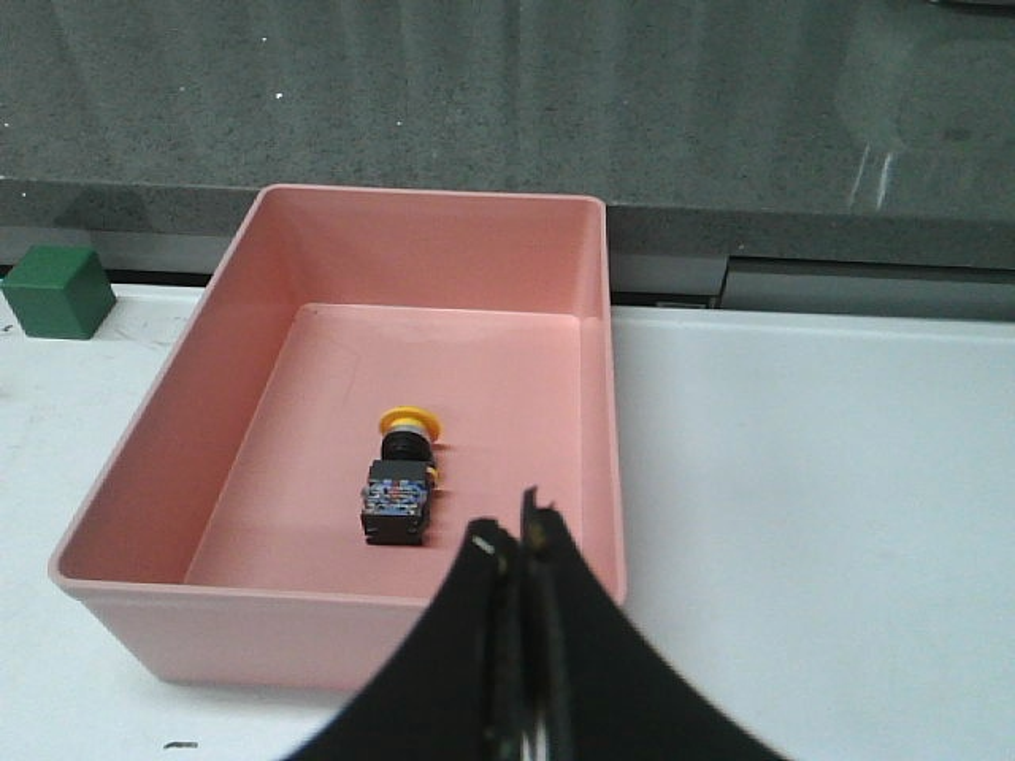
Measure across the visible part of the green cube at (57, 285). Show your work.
True size ~ 6.6 cm
Edges: (57, 246), (57, 336)
Apparent size = 336 - 246 = 90 px
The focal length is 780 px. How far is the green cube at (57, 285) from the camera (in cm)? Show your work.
Distance = focal length * true size / apparent size = 780 * 6.6 / 90 = 57.2 cm
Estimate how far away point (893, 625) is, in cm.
41.7
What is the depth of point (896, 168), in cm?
58.6
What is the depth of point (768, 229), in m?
0.555
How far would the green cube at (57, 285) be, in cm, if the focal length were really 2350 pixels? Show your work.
Distance = focal length * true size / apparent size = 2350 * 6.6 / 90 = 172.3 cm
